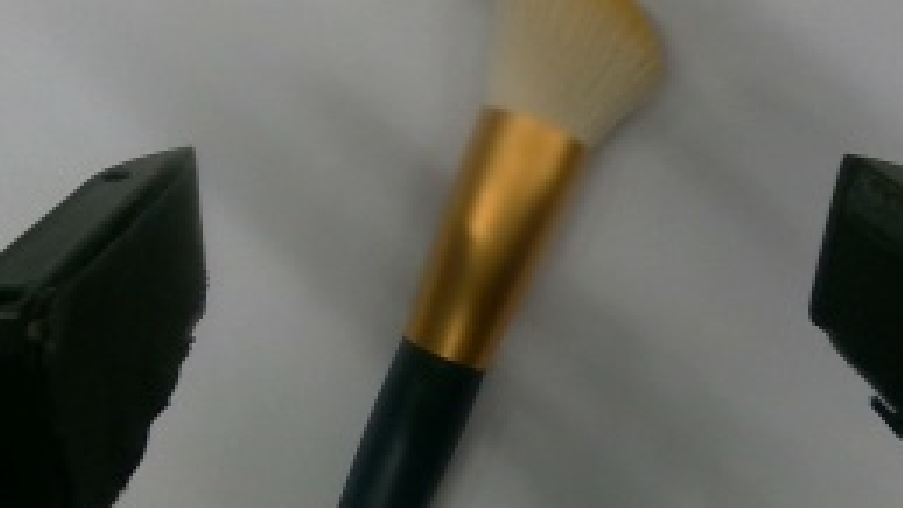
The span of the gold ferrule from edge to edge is 1.8 centimeters.
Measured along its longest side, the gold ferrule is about 4.5 centimeters.
